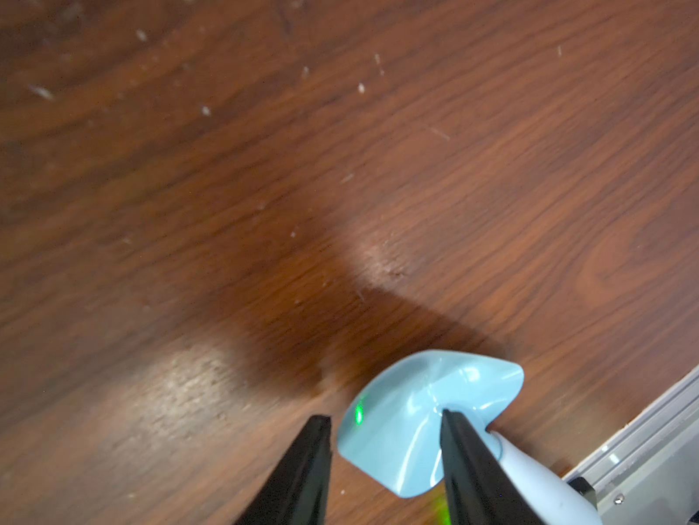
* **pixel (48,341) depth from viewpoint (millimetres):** 82
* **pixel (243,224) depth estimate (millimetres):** 86
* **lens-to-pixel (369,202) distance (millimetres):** 93
